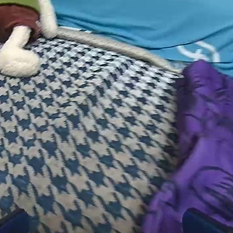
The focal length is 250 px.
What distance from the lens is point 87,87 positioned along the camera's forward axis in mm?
291

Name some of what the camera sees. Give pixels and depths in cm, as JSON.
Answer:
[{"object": "plush rabbit", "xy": [4, 8], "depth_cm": 33.3}, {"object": "houndstooth blanket", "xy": [4, 141], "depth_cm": 21.5}]

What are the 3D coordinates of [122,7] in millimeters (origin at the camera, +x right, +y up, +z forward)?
(11, 200, 421)

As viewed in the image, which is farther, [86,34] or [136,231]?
[86,34]

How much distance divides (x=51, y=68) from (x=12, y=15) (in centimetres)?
11.5

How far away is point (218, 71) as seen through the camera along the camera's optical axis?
30.1 cm

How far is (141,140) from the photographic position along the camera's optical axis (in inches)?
9.76

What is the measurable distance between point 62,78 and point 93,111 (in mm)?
80

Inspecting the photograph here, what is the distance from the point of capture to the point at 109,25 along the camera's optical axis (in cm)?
43.5

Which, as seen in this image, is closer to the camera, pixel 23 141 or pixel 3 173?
pixel 3 173

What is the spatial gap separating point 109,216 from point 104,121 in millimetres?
110

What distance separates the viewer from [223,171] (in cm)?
16.8

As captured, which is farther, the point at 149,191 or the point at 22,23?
the point at 22,23

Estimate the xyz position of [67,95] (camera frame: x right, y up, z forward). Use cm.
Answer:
(-5.6, 2.5, 28.6)

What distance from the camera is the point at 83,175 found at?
7.94 inches

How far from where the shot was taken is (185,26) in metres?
0.402

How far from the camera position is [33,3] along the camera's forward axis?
0.366 m

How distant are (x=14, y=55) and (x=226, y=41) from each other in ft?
1.094
